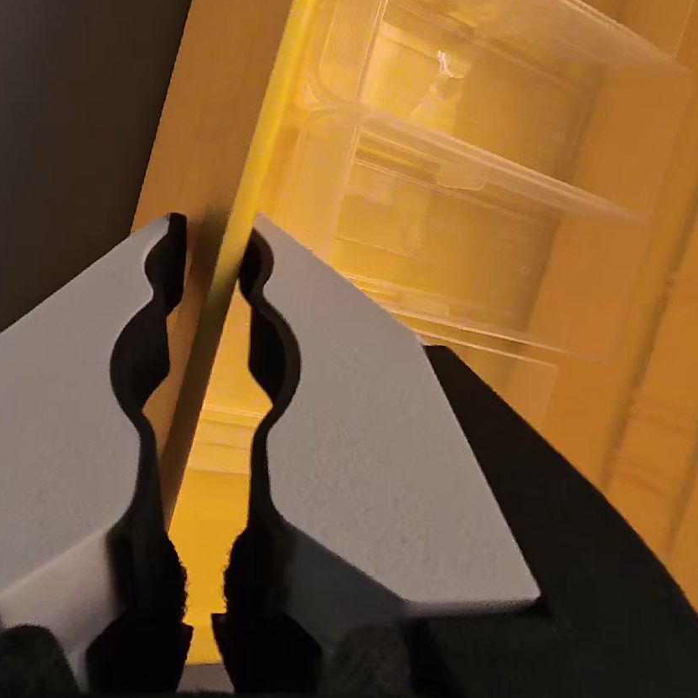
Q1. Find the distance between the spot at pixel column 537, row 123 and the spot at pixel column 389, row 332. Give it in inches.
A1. Approx. 8.2 inches

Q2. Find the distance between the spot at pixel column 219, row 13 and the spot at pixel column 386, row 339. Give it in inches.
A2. Approx. 4.1 inches

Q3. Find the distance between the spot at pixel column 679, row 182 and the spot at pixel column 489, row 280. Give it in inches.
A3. Approx. 2.9 inches

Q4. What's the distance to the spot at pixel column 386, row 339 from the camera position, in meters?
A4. Approx. 0.100 meters

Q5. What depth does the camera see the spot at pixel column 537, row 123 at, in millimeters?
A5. Approx. 278 millimeters

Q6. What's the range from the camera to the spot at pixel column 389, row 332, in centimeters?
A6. Approx. 10.1 centimeters

